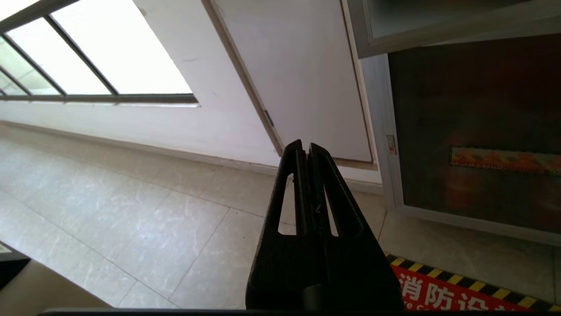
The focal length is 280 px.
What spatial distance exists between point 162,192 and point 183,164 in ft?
0.850

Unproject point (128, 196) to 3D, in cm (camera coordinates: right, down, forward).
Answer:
(-114.4, 29.4, 211.1)

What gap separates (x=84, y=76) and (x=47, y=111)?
141.8cm

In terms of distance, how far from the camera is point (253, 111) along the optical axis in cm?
138.3

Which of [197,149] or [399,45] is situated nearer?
[399,45]

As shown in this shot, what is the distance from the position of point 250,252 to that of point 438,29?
1.251 meters

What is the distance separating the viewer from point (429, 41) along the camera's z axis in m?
0.484

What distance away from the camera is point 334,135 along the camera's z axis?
1286 mm

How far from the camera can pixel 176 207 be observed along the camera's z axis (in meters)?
1.841

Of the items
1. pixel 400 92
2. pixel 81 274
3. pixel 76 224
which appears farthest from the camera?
pixel 76 224

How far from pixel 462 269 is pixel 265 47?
1108 mm

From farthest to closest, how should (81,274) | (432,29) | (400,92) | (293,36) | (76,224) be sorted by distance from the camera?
(76,224) → (81,274) → (293,36) → (400,92) → (432,29)

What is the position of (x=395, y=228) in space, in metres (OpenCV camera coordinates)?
(0.497, 0.312, 1.239)

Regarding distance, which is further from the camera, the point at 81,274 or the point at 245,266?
the point at 81,274

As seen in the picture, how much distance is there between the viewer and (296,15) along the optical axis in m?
0.941

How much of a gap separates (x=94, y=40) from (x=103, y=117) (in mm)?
862

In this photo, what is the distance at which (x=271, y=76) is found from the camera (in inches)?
47.21

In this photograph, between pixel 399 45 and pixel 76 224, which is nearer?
pixel 399 45

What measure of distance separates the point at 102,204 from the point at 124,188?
19.5 centimetres

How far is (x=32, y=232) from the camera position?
7.313 ft

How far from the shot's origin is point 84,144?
3058 millimetres

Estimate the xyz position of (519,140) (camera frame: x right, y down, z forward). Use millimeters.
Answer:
(567, -40, 672)

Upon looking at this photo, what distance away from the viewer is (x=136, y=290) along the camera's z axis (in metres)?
1.496
